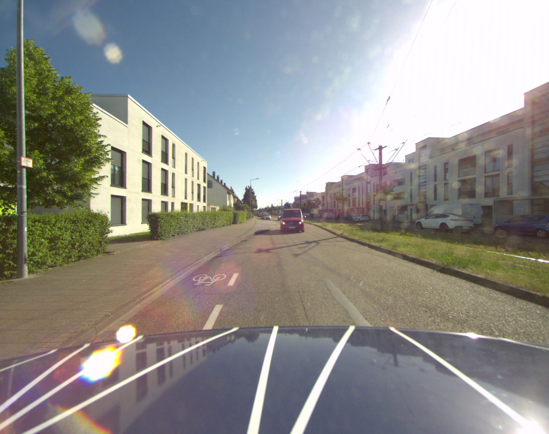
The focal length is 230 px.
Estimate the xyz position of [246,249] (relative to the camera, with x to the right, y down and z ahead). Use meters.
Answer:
(-1.33, 1.52, 10.73)

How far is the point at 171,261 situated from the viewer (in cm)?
764

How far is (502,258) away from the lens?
7589 mm

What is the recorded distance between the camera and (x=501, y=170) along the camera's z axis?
2385cm

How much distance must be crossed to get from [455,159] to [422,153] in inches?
295

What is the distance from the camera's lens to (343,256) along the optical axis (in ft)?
26.8

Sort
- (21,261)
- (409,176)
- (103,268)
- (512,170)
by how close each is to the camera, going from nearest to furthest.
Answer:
(21,261) < (103,268) < (512,170) < (409,176)

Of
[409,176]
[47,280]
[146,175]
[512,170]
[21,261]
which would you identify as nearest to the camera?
[21,261]

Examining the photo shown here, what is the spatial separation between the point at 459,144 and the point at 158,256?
132 ft

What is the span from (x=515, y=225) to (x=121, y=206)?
2672 cm

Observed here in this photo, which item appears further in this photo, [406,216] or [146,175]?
[406,216]

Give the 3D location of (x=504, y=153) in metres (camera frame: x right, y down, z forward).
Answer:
(24.22, -6.65, 23.55)

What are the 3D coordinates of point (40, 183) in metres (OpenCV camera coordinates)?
(-6.30, -0.89, 6.11)

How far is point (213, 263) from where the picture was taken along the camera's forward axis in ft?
25.7

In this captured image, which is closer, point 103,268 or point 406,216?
point 103,268

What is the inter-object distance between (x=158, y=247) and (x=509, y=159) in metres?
33.0

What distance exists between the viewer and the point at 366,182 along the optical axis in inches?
2169

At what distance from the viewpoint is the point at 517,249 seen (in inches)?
365

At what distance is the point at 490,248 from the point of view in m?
9.31

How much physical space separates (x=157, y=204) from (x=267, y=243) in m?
11.2

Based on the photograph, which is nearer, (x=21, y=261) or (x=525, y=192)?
(x=21, y=261)

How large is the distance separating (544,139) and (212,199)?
48966 mm

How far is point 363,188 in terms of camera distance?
56677 millimetres
